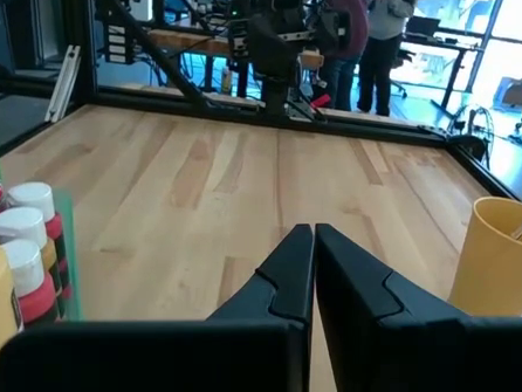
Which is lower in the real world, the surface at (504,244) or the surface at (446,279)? the surface at (446,279)
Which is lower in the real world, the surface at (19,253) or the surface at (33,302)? the surface at (33,302)
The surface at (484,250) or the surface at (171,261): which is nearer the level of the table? the surface at (171,261)
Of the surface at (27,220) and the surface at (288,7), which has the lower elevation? the surface at (27,220)
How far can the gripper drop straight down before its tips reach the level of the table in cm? 19.0 cm
